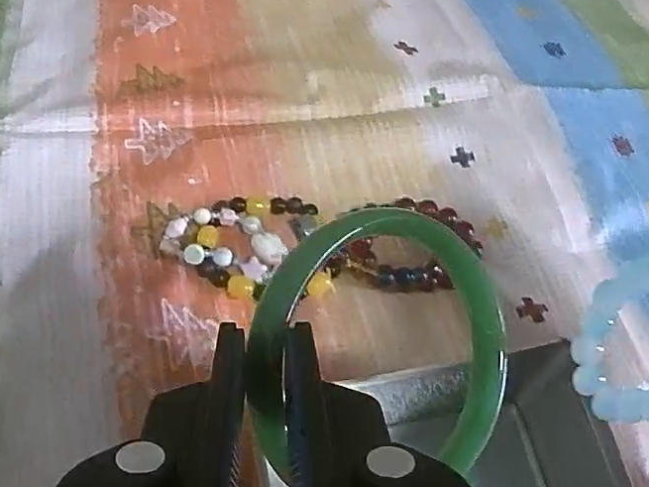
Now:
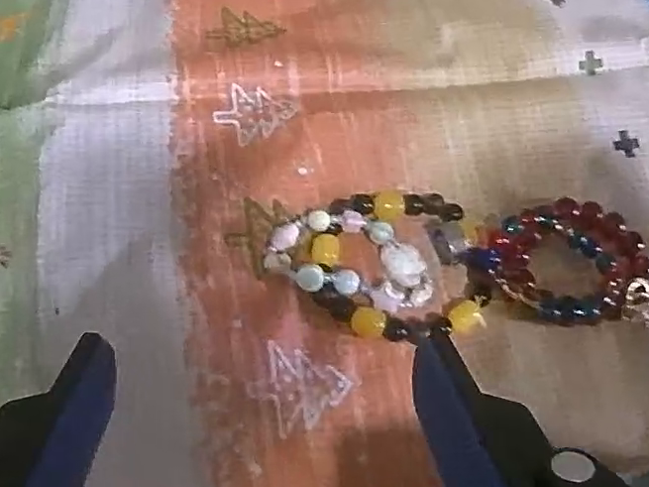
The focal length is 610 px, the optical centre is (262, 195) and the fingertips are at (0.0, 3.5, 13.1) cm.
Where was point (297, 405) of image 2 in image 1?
[185, 347]
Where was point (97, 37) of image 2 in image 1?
[36, 85]
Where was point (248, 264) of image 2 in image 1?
[148, 249]
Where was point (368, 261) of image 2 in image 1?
[240, 245]
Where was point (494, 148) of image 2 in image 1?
[347, 163]
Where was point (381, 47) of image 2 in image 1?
[261, 90]
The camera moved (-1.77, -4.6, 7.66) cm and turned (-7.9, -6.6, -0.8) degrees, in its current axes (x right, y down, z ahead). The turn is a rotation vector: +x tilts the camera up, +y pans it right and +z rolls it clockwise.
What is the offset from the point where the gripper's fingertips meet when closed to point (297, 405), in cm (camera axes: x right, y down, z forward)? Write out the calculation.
Same point in image 1: (185, 347)
Lens distortion: small
With the camera's turn undone = (185, 347) rotated by (7.9, 6.6, 0.8) degrees = (255, 259)
Parallax in y = 259 − 405 = -146 px
Pixels from centre = 259 − 195 = 64 px
Depth = (focal length × move down − pixels from centre × move ahead) ÷ parallax = (610 × (-4.6) − 64 × 7.66) ÷ (-146) = (-2806 − 490.24) ÷ (-146) = -3296.24 ÷ (-146) = 22.6 cm
Right of the camera ≈ 1.4 cm
Down from the camera ≈ 8.1 cm
From the fingertips = (right, down, depth) − fingertips = (1.4, 8.1, 22.6) − (0.0, 3.5, 13.1) = (1.4, 4.6, 9.5) cm
Between the fingers? no
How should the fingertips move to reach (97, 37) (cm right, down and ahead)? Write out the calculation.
Same point in image 1: (36, 85)
Lens distortion: large, but it has little effect on this depth
With the camera's turn undone = (36, 85) rotated by (7.9, 6.6, 0.8) degrees = (109, -2)
Parallax in y = -2 − 37 = -39 px
Pixels from centre = -2 − 195 = -197 px
Depth = (focal length × move down − pixels from centre × move ahead) ÷ parallax = (610 × (-4.6) − (-197) × 7.66) ÷ (-39) = (-2806 − (-1509.02)) ÷ (-39) = -1296.98 ÷ (-39) = 33.3 cm
Right of the camera ≈ -9.5 cm
Down from the camera ≈ -9.1 cm
From the fingertips = (right, down, depth) − fingertips = (-9.5, -9.1, 33.3) − (0.0, 3.5, 13.1) = (-9.5, -12.6, 20.2) cm
Between the fingers? no
